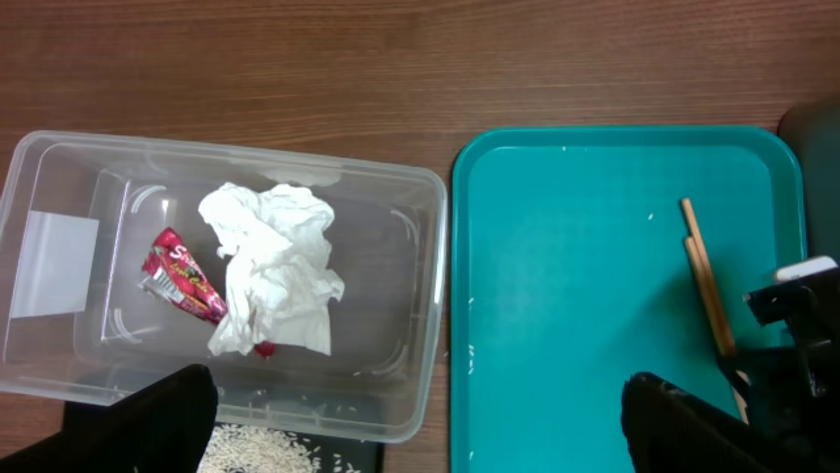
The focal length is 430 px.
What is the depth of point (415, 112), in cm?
40.5
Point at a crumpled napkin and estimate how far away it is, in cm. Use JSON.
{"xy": [268, 268], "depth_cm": 32.6}
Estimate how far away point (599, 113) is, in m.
0.40
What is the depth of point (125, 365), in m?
0.38
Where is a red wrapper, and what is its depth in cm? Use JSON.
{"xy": [184, 275], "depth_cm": 35.2}
